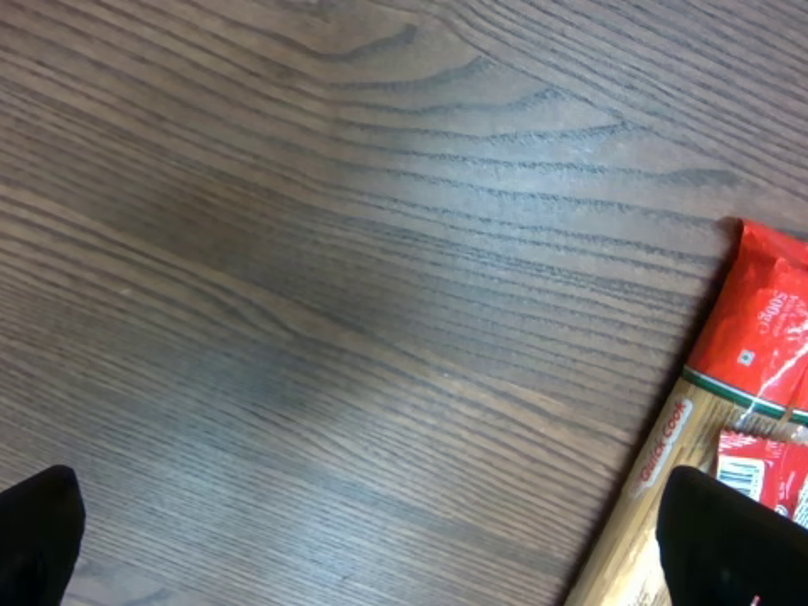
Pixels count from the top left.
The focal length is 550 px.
Exercise: find the lateral displacement from the fingertips to the barcode. Use centimetres. Format: JSON Use signs: + is right. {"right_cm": 14.9}
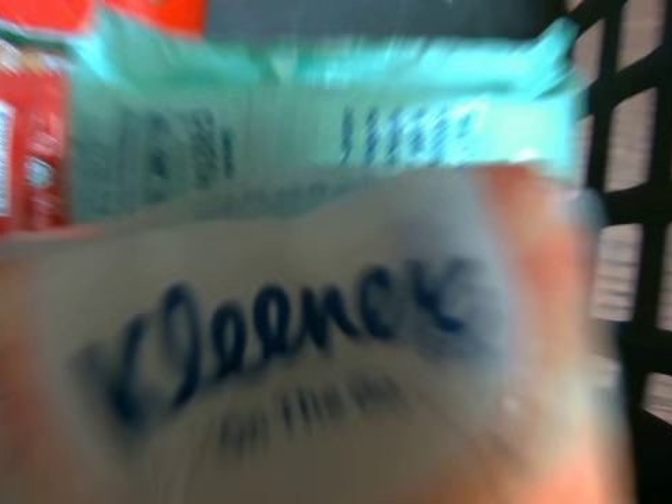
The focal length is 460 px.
Exercise: find the lateral displacement from the fingertips to the red package @ (7, 105). Use centimetres. Format: JSON Count right as positive. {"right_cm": -9.0}
